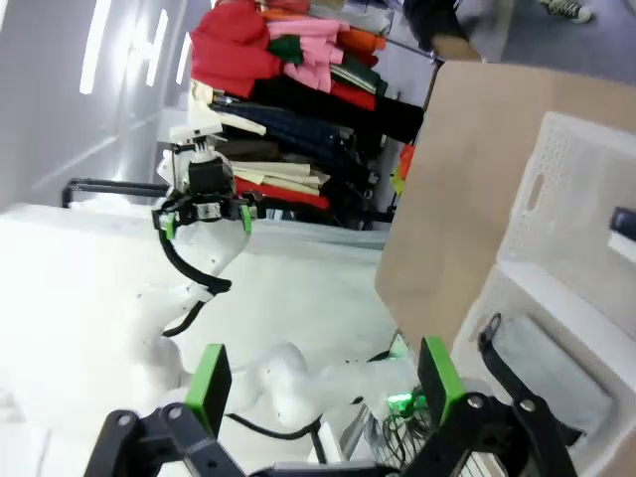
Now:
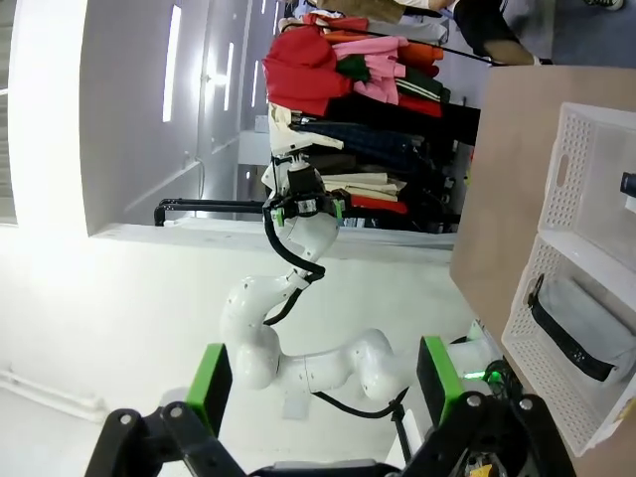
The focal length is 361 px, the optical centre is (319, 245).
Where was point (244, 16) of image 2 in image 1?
out of view
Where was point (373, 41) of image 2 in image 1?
[311, 22]
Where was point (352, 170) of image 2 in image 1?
[273, 158]
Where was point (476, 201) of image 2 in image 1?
[412, 209]
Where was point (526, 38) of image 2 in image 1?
[476, 38]
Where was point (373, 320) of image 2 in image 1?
[286, 319]
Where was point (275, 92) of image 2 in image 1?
[199, 68]
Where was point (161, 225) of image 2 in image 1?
[67, 206]
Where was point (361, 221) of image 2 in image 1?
[279, 212]
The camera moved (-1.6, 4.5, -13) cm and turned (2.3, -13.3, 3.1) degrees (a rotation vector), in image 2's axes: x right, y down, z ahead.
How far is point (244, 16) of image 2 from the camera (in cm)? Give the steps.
Same point in image 1: out of view, so can't triangulate
Depth ≈ 433.2 cm
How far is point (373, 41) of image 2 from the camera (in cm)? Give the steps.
Same point in image 1: (311, 22)
Lens distortion: too large to triangulate
Depth ≈ 150.7 cm
